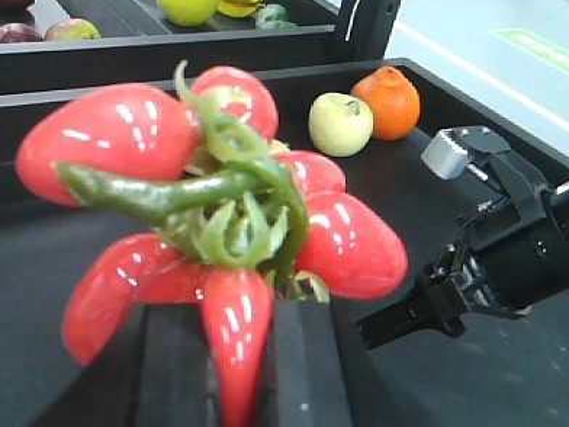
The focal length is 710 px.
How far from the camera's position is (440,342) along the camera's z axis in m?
0.679

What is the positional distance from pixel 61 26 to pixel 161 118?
843 mm

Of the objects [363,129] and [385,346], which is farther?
[363,129]

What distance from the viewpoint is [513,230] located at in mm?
495

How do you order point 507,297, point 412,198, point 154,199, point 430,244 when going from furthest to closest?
point 412,198 → point 430,244 → point 507,297 → point 154,199

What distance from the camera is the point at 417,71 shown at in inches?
40.99

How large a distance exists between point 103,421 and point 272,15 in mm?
1134

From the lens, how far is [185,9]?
1118 millimetres

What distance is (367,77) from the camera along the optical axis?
96.5cm

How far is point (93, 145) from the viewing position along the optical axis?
0.123m

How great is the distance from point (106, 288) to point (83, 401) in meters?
0.070

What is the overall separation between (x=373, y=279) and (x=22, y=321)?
49.6 centimetres

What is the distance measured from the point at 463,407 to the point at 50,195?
550 mm

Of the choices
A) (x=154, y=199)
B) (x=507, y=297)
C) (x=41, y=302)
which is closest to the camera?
(x=154, y=199)

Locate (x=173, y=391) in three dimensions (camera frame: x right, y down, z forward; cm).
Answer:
(-1.4, 2.3, 9.3)

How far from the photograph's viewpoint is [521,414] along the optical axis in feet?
2.061

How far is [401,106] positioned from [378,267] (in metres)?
0.803

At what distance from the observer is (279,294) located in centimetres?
13.0

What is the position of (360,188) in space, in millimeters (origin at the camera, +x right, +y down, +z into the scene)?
(92, -31, 872)

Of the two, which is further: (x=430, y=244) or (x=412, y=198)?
(x=412, y=198)

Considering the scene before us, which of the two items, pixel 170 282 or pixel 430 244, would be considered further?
pixel 430 244

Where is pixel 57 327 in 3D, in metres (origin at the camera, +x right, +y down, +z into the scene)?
(-0.189, 0.095, 0.594)

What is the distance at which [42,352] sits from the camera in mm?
572
